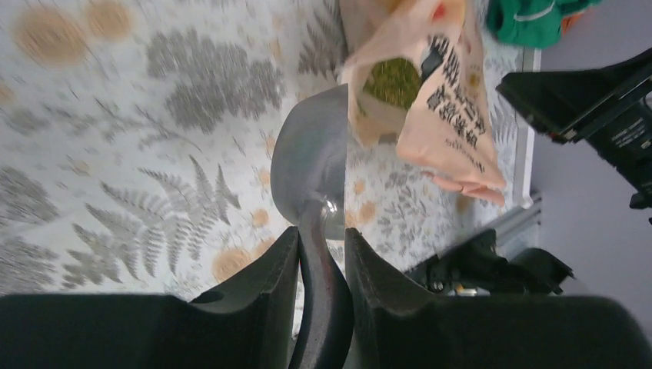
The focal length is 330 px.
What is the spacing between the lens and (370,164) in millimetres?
433

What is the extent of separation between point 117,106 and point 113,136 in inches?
0.96

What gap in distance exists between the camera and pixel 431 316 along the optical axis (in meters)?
0.039

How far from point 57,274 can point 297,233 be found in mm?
241

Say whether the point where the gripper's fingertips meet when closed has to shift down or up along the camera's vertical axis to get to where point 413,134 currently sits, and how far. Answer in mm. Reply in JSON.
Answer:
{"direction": "up", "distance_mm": 68}

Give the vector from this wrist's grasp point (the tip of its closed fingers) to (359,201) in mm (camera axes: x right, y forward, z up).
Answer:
(43, 280, 1)

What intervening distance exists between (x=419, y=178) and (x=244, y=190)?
0.272 m

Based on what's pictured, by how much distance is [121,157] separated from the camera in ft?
0.887

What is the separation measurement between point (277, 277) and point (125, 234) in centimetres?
25.1

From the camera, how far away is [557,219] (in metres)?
0.741

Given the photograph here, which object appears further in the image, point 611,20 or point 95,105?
point 611,20

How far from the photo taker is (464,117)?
0.353 m

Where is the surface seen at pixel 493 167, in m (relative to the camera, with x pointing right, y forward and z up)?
(0.187, 0.369, 0.023)

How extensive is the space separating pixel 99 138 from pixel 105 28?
86mm

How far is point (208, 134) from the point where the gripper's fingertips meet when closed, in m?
0.205

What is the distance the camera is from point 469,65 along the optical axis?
392 millimetres

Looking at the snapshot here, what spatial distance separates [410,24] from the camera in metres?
0.299

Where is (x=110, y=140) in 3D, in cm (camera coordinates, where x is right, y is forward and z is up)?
(-17.5, 26.4, 3.9)

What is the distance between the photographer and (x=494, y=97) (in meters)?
0.586

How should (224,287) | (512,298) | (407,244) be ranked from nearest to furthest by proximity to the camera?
(512,298)
(224,287)
(407,244)

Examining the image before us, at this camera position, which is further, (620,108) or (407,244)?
(407,244)

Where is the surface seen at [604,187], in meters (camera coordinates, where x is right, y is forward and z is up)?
(0.557, 0.656, 0.000)

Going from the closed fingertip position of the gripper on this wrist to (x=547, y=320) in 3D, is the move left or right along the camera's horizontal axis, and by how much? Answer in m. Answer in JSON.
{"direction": "right", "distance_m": 0.023}

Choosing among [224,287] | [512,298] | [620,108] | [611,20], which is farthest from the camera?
[611,20]

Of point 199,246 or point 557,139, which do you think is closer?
point 199,246

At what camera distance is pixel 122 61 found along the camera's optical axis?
262mm

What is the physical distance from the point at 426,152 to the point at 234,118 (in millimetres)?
186
